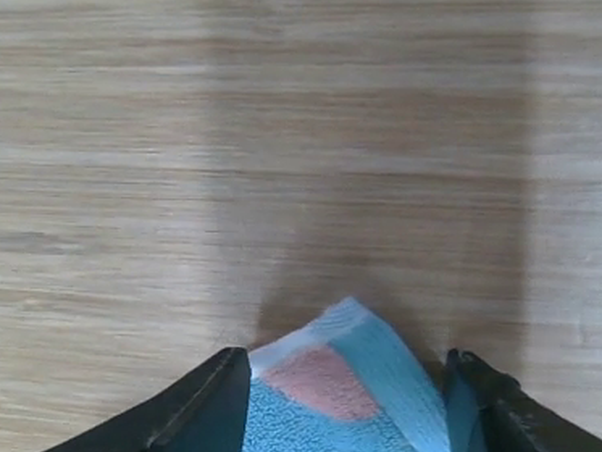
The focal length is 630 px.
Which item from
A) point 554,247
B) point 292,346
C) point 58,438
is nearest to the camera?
point 554,247

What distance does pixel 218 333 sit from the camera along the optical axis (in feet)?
0.523

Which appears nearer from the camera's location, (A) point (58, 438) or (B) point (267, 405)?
(B) point (267, 405)

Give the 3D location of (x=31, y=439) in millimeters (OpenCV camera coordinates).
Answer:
(-79, 63, 188)

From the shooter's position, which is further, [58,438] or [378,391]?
[58,438]

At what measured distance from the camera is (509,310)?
13.9 centimetres

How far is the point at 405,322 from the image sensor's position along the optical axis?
0.146 meters

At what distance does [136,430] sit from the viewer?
0.092m

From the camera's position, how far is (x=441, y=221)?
136 mm

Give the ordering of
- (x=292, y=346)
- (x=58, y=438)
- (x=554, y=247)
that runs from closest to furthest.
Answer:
(x=554, y=247)
(x=292, y=346)
(x=58, y=438)

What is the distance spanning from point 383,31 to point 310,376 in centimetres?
7.9

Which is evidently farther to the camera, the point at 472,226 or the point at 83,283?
the point at 83,283

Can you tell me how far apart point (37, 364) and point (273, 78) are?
0.343 ft

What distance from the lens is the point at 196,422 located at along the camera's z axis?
9.6cm

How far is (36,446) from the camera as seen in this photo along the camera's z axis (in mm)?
188

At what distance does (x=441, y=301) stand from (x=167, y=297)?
0.222 feet

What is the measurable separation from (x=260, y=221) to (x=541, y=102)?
66 mm

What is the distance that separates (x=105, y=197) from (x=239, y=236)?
34 mm

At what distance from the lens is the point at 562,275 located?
133 millimetres

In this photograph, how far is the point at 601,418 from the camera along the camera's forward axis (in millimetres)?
141

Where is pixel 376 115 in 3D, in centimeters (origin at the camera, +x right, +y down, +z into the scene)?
(1.6, -2.3, 13.2)

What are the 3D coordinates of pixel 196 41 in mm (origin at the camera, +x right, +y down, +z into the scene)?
(-21, -38, 137)
